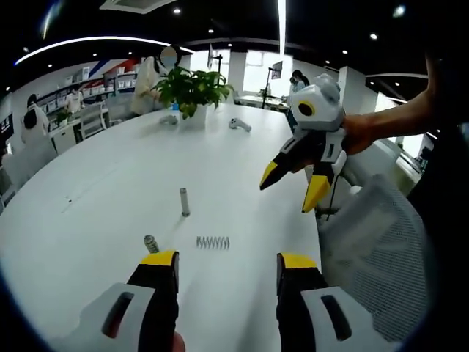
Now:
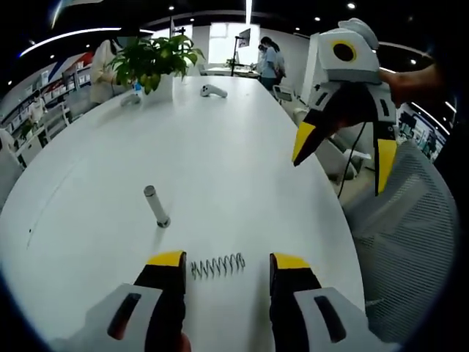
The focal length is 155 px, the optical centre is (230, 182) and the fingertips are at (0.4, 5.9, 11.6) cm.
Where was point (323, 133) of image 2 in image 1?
[286, 170]
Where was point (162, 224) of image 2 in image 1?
[184, 214]
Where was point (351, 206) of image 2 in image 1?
[325, 226]
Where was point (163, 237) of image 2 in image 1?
[182, 224]
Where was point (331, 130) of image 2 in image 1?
[296, 168]
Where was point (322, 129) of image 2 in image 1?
[285, 167]
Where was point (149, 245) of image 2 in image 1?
[170, 228]
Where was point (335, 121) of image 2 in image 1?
[301, 160]
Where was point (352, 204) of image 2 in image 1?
[326, 225]
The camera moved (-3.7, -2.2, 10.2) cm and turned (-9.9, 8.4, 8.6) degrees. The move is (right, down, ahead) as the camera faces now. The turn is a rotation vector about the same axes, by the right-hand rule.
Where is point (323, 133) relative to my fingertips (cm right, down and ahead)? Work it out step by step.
Match in image 1: (286, 170)
Lens distortion: too large to triangulate
Depth ≈ 13.9 cm
Right of the camera ≈ 10.0 cm
Down from the camera ≈ -5.3 cm
Offset = (right, down, depth) − fingertips = (10.0, -5.3, 13.9) − (0.4, 5.9, 11.6) = (9.6, -11.2, 2.3) cm
Is that point where the fingertips would close? no
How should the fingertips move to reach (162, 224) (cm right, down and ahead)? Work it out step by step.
Match in image 1: (184, 214)
Lens distortion: small
With the camera's turn undone = (184, 214) rotated by (9.9, -8.4, -8.6) degrees = (163, 196)
Disparity in y = 196 − 224 = -28 px
Pixels from centre = 196 − 182 = 14 px
Depth = (focal length × move down − pixels from centre × move ahead) ÷ disparity = (155 × (-2.2) − 14 × 10.2) ÷ (-28) = (-341 − 142.8) ÷ (-28) = -483.8 ÷ (-28) = 17.3 cm
Right of the camera ≈ -8.4 cm
Down from the camera ≈ 5.2 cm
Offset = (right, down, depth) − fingertips = (-8.4, 5.2, 17.3) − (0.4, 5.9, 11.6) = (-8.8, -0.7, 5.7) cm
Is that point where the fingertips would close? no
